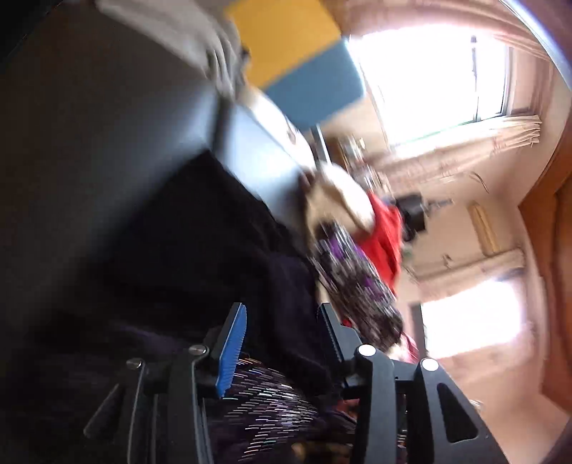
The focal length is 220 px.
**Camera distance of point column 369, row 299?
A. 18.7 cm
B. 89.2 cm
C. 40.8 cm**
C

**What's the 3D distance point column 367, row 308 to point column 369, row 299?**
2.0 cm.

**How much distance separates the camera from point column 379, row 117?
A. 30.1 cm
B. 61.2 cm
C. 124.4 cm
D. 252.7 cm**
C

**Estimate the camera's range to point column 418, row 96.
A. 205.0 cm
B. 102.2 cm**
B

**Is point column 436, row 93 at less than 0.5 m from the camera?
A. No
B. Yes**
A

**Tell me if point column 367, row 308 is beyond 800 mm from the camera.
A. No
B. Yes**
A

